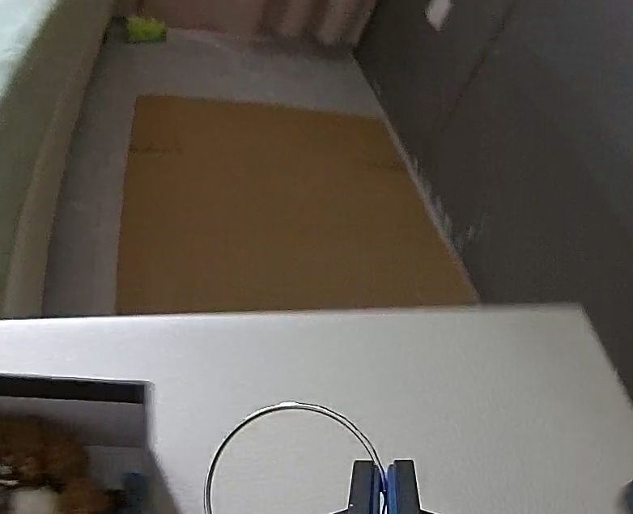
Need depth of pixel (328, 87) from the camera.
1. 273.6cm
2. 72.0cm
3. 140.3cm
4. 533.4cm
3
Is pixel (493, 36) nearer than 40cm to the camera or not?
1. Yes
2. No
2
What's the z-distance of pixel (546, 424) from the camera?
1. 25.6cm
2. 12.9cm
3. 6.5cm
1
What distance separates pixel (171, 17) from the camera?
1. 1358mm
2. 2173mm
1
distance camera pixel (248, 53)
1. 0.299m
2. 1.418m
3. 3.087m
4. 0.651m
2
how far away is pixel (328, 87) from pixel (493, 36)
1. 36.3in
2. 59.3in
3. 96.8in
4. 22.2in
4
